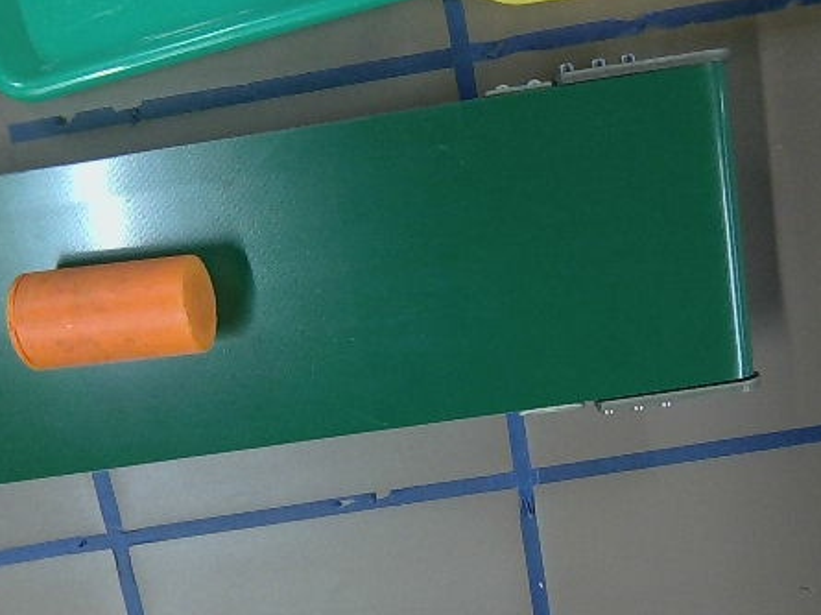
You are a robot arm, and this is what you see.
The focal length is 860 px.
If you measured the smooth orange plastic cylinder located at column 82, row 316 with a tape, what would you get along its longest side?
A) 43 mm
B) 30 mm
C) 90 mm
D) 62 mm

C

